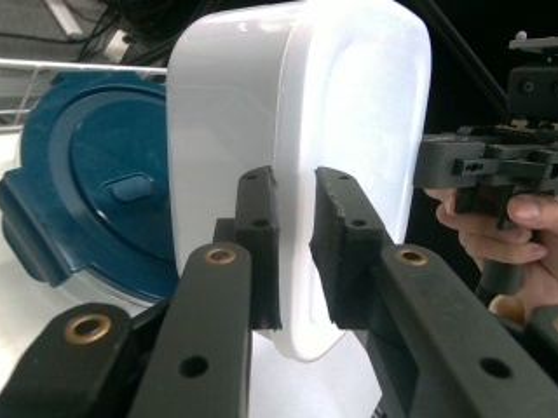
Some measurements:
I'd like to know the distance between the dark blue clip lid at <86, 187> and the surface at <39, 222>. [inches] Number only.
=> 1.1
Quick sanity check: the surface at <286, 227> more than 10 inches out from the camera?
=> no
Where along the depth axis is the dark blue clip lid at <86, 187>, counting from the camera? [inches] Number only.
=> 6.6
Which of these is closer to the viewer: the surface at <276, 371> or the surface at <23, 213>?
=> surface at <23, 213>
